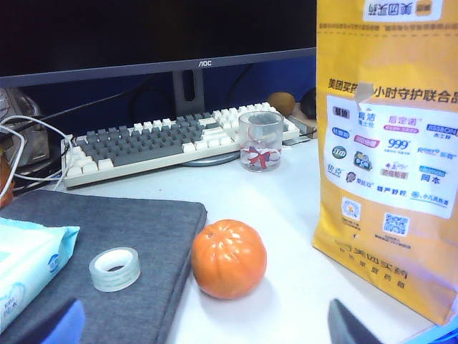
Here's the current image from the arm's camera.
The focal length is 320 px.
The breadth of the glossy orange near x=227, y=254 is about 72 mm.
From the camera's viewpoint, the farther of the yellow paper bag and the glossy orange near x=227, y=254 is the glossy orange.
